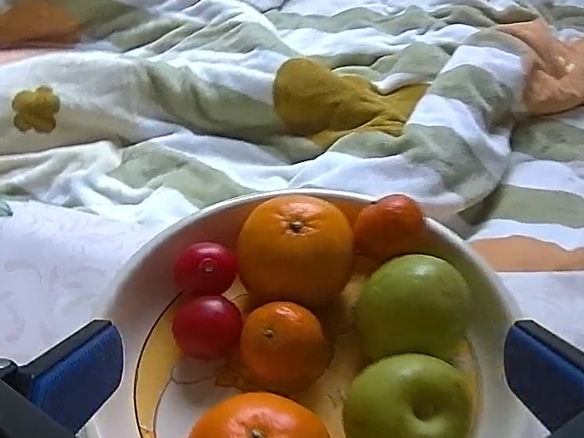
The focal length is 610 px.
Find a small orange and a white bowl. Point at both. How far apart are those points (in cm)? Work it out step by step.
Small orange: pixel (284, 345), depth: about 25.6 cm
White bowl: pixel (492, 297), depth: about 27.5 cm
Gap across the image: about 9.9 cm
Depth gap = 27.5 - 25.6 = 1.9 cm
Total distance = sqrt(gap across the image^2 + depth gap^2) = sqrt(9.9^2 + 1.9^2) = 10.1 cm
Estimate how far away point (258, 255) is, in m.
0.280
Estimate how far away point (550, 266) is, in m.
0.506
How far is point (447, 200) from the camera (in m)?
0.558
